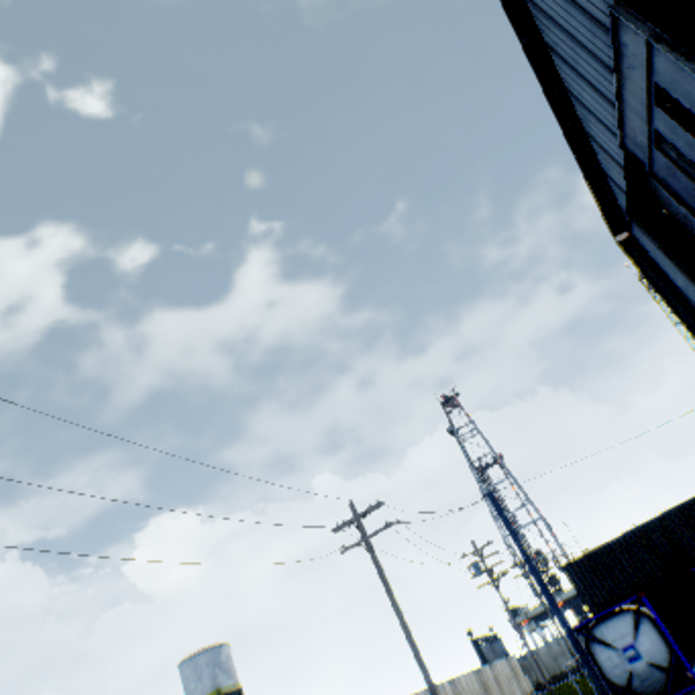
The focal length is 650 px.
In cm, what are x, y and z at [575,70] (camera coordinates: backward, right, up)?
(-1579, 554, 696)

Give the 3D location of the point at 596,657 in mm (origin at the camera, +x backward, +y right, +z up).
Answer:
(-25734, 8661, -10658)

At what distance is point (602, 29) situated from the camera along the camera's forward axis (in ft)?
43.2

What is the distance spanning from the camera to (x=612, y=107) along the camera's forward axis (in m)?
15.3

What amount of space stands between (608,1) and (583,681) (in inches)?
1998

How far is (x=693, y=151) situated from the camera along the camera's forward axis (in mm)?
12881

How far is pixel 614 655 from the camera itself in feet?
83.4

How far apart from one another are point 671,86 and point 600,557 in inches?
1296

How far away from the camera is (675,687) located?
975 inches

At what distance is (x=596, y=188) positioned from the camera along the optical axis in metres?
19.8

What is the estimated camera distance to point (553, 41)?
15.8m

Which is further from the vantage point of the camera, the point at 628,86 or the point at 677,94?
the point at 628,86

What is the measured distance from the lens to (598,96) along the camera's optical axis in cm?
1566

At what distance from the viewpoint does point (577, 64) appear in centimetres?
1544

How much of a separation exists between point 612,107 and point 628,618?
61.3 ft

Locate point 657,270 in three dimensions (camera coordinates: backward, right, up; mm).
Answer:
(-20032, 9061, 2541)

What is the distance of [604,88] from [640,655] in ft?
64.7

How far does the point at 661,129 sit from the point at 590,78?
2.79m

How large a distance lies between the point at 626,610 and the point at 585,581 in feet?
47.3
